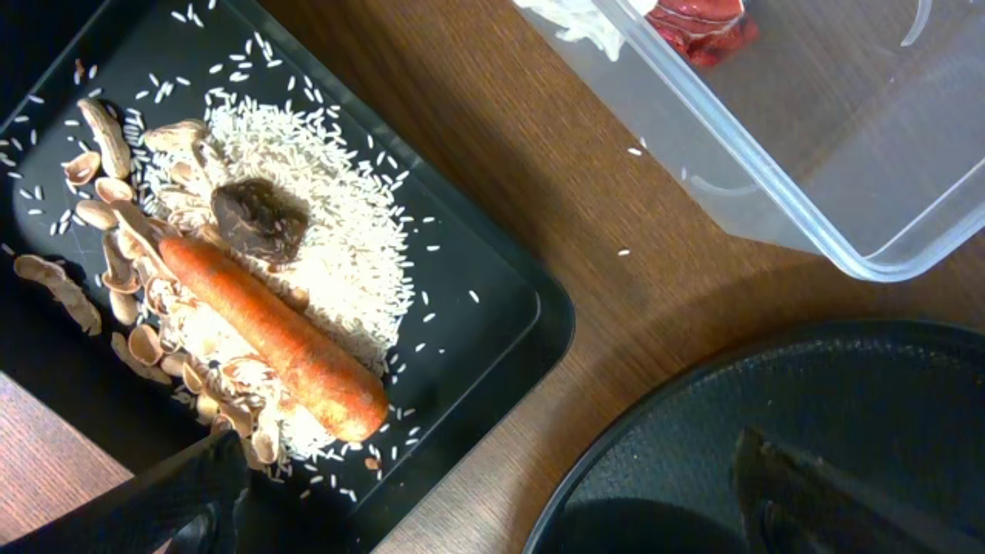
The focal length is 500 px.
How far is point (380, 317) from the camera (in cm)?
24.7
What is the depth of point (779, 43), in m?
0.241
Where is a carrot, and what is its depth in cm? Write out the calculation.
Location: (333, 385)
Edges: (187, 239), (377, 428)
Apparent size = √((377 − 187)² + (428 − 239)²) = 268 px
Actual size ≈ 12.3 cm
Distance = focal length × actual size / apparent size = 500 × 12.3 / 268 = 22.9 cm
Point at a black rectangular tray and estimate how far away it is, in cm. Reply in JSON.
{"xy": [497, 339], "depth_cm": 25.3}
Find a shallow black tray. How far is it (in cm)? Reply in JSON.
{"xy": [859, 390], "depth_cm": 26.2}
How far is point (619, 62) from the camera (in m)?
0.226
